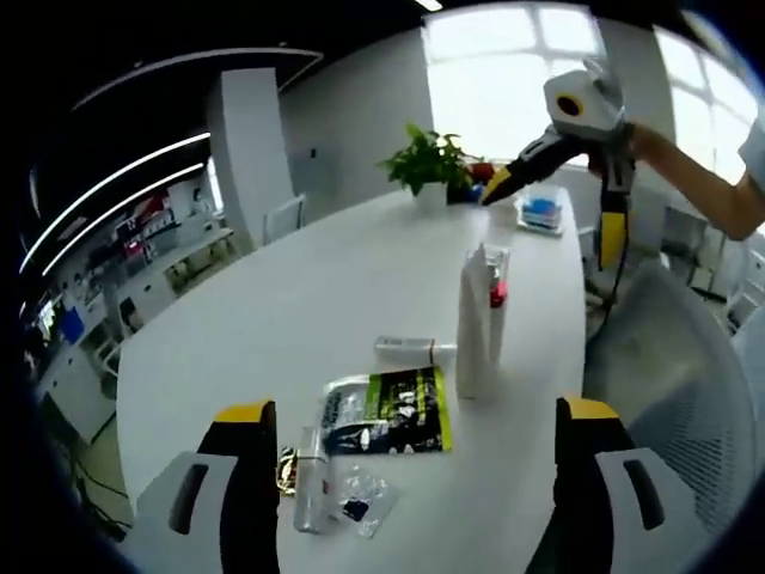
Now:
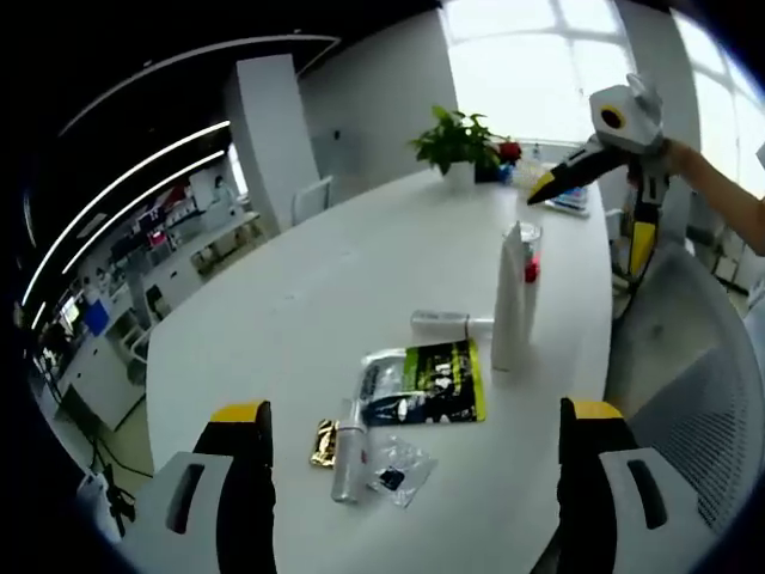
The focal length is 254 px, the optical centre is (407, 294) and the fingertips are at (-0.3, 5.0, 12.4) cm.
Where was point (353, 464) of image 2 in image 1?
[314, 494]
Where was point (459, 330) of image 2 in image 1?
[424, 357]
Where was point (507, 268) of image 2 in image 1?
[468, 292]
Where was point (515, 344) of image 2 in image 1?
[481, 371]
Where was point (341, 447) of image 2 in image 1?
[301, 476]
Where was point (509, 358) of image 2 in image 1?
[475, 385]
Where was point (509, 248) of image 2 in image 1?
[471, 271]
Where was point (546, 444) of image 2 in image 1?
[517, 473]
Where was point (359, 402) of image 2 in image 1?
[320, 431]
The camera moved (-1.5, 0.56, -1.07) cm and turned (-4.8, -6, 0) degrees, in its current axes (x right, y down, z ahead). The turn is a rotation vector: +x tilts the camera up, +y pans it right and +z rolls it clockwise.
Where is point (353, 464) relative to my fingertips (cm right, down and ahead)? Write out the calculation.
Match in image 1: (314, 494)
Lens distortion: too large to triangulate
Depth ≈ 20.3 cm
Right of the camera ≈ -5.3 cm
Down from the camera ≈ 16.6 cm
From the fingertips = (right, down, depth) − fingertips = (-5.3, 16.6, 20.3) − (-0.3, 5.0, 12.4) = (-5.0, 11.6, 7.9) cm
Between the fingers? no
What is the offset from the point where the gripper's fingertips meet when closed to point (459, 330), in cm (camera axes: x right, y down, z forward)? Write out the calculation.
Match in image 1: (424, 357)
Lens distortion: small
With the camera's turn undone = (424, 357) rotated by (4.8, 6, 0) degrees = (450, 335)
Parallax in x = 450 − 459 = -9 px, too small to triangulate
Depth ≈ 33.8 cm
Right of the camera ≈ 7.1 cm
Down from the camera ≈ 5.0 cm
From the fingertips = (right, down, depth) − fingertips = (7.1, 5.0, 33.8) − (-0.3, 5.0, 12.4) = (7.4, 0.0, 21.4) cm
Between the fingers? no
